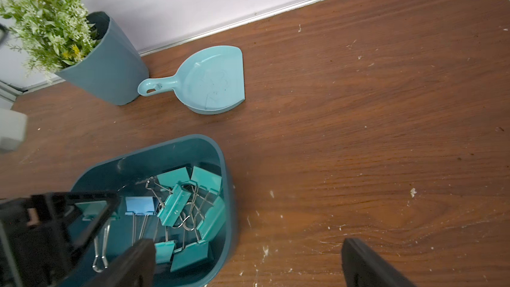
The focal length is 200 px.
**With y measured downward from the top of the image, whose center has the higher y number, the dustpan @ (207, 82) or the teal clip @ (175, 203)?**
the teal clip

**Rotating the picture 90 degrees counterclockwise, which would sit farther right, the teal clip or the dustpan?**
the teal clip

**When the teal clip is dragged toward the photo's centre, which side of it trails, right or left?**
left

